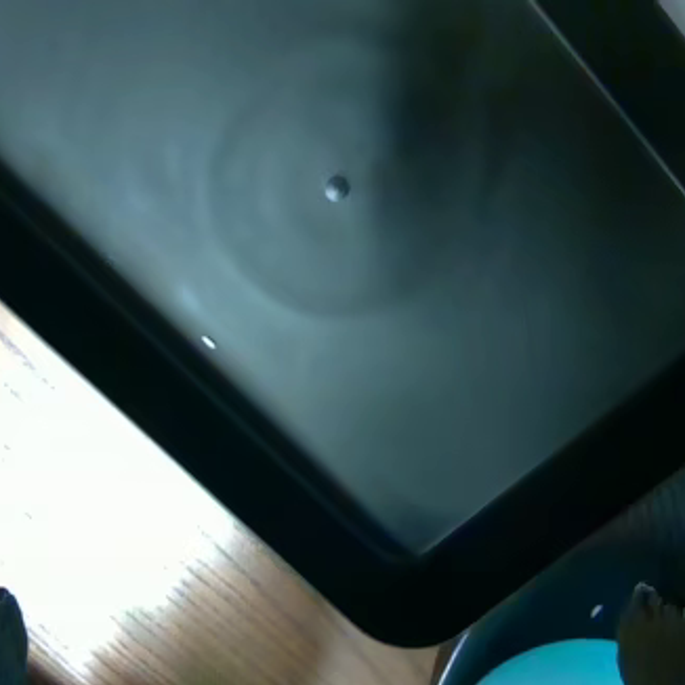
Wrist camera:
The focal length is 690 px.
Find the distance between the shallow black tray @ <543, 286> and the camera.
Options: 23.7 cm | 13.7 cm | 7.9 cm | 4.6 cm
23.7 cm
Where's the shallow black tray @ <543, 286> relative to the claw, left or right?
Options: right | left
right
